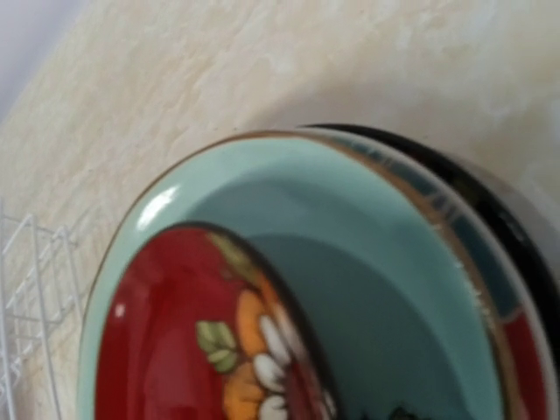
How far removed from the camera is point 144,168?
306mm

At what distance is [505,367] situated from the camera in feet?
0.297

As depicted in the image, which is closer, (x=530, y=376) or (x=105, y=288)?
(x=530, y=376)

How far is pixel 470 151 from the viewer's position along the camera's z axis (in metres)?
0.165

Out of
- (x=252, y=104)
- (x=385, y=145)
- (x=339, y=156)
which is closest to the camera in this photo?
(x=339, y=156)

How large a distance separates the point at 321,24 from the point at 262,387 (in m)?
0.185

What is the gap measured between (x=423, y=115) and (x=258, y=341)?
11.8cm

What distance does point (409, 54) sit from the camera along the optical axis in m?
0.189

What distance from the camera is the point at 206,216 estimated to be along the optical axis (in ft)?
0.549

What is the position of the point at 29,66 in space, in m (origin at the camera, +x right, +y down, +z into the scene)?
(-0.336, -0.196, 0.548)

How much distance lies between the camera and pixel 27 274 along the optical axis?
41.6 centimetres

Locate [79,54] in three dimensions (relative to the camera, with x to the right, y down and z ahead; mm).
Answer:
(-208, -165, 435)

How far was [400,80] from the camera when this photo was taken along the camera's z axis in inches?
7.49

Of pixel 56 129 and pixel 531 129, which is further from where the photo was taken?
pixel 56 129

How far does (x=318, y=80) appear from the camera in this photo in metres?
0.220

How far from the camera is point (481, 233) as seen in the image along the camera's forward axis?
122mm

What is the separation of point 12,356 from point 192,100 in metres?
0.342

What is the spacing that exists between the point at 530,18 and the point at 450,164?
78mm

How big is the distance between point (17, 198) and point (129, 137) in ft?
0.799

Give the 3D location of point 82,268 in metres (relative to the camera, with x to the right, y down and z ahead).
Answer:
(-0.155, 0.047, 0.341)

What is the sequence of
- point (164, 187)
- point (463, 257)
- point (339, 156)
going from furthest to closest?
point (164, 187), point (339, 156), point (463, 257)

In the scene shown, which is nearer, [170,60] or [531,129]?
[531,129]

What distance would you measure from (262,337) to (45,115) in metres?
0.453
